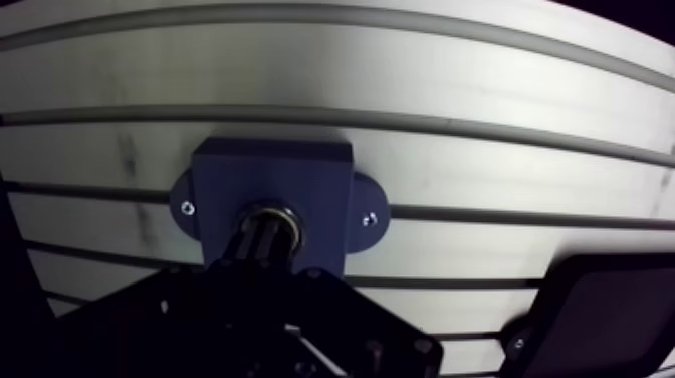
> At what distance from the camera does pixel (321, 240) appear (inches)? Leave out the unit.
7.4
> Determine whether pixel (613, 327) or pixel (596, 178) is closer to the camera.
pixel (596, 178)
> Depth-wise, which is further back, pixel (132, 205) or pixel (346, 162)?
pixel (132, 205)
> Estimate the distance between the camera and pixel (194, 251). Measure in inches. Leave out the unit.
8.8
> Along the viewing direction, how far away is pixel (487, 257) (inches)? Leave out the unit.
8.7
> How long would a straight line from pixel (346, 162) to pixel (132, 205) be (inches)? Leave out the unit.
5.3
> Distance of pixel (613, 327) relative to pixel (194, 251) (inches)? Leave out the unit.
13.2
